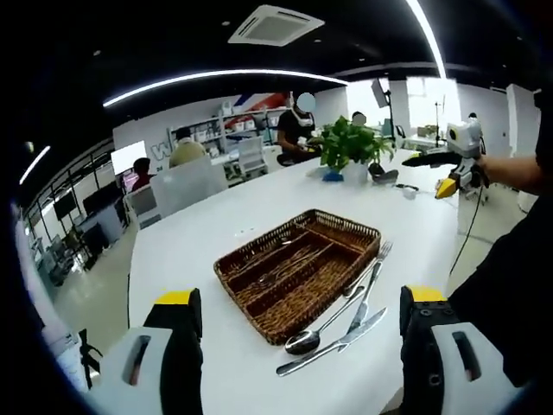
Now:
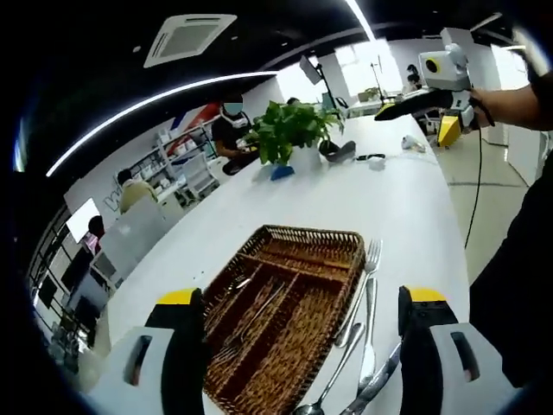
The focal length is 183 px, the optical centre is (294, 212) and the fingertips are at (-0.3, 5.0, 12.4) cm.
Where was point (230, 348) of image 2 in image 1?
[265, 281]
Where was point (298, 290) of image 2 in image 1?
[328, 255]
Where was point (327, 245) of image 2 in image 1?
[355, 235]
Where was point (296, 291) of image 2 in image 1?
[327, 255]
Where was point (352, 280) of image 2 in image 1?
[367, 257]
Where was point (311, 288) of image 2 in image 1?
[337, 257]
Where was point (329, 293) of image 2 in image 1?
[348, 263]
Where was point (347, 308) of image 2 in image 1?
[357, 275]
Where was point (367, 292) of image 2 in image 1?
[373, 270]
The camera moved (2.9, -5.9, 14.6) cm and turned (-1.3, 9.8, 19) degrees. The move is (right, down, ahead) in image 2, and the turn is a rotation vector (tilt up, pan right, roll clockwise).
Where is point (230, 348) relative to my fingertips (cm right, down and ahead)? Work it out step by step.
In image 1: (265, 281)
Lens distortion: too large to triangulate
Estimated depth ~ 23.4 cm
Right of the camera ~ -11.0 cm
Down from the camera ~ 23.2 cm
Offset = (right, down, depth) - fingertips = (-11.0, 23.2, 23.4) - (-0.3, 5.0, 12.4) = (-10.7, 18.2, 11.0) cm
If I closed now, would that point be between the fingertips? no
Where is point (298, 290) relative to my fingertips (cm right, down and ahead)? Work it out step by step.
In image 1: (328, 255)
Lens distortion: too large to triangulate
Estimated depth ~ 28.2 cm
Right of the camera ~ 0.7 cm
Down from the camera ~ 12.8 cm
Offset = (right, down, depth) - fingertips = (0.7, 12.8, 28.2) - (-0.3, 5.0, 12.4) = (1.0, 7.8, 15.8) cm
If I closed now, would that point be between the fingertips? no
